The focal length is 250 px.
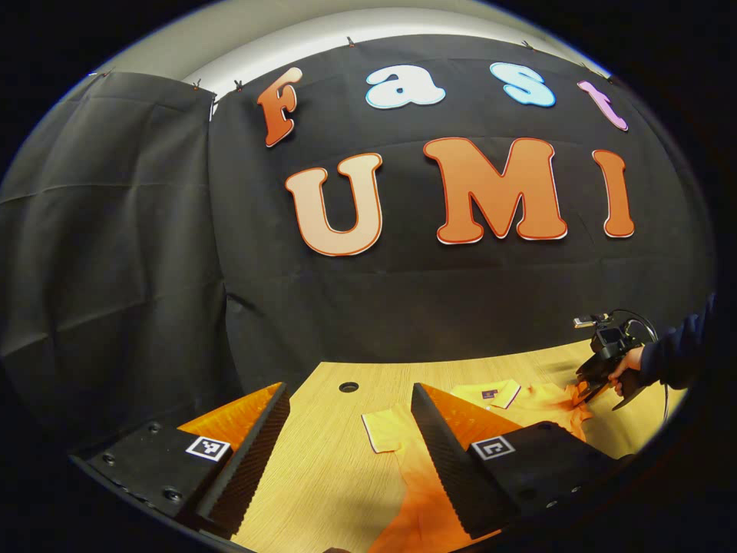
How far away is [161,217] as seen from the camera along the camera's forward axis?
22.96 inches

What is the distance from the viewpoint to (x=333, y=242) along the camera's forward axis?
0.695 m

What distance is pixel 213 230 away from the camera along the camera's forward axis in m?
0.779

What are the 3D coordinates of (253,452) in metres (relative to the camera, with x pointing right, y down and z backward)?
(-0.046, 0.083, -0.068)

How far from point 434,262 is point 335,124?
22.35 inches

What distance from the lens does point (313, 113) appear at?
24.78 inches

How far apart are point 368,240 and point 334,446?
586 millimetres

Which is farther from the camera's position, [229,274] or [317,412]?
[229,274]

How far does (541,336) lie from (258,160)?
1.148 m

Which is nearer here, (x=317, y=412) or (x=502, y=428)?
(x=502, y=428)

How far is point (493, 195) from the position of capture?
1.884 ft

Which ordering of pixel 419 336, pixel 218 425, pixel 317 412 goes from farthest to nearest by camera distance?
pixel 419 336
pixel 317 412
pixel 218 425

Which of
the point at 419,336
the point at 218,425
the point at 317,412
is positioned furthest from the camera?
the point at 419,336

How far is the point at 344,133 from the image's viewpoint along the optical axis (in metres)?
0.628

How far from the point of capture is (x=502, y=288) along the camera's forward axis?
62.8 centimetres

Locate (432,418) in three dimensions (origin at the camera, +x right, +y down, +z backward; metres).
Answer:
(0.034, 0.081, -0.103)

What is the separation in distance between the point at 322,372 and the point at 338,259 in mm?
408

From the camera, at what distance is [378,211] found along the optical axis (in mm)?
656

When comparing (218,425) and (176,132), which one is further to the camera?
(176,132)

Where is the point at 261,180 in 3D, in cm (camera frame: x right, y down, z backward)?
(-35.1, -36.7, -70.8)

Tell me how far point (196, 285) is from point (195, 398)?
0.460 m

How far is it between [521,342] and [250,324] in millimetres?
927

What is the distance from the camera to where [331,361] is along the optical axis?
77.3cm
